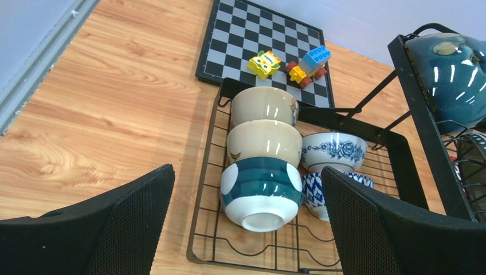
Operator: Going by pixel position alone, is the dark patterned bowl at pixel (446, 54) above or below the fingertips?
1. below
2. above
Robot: 2
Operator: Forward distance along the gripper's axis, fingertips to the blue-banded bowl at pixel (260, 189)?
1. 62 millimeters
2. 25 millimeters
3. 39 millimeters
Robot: 1
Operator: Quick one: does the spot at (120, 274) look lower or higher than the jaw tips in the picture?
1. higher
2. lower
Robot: 2
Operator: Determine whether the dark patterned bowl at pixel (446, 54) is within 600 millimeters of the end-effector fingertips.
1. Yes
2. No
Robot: 1
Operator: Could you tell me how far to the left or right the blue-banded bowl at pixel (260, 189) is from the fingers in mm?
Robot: right by 15 millimeters
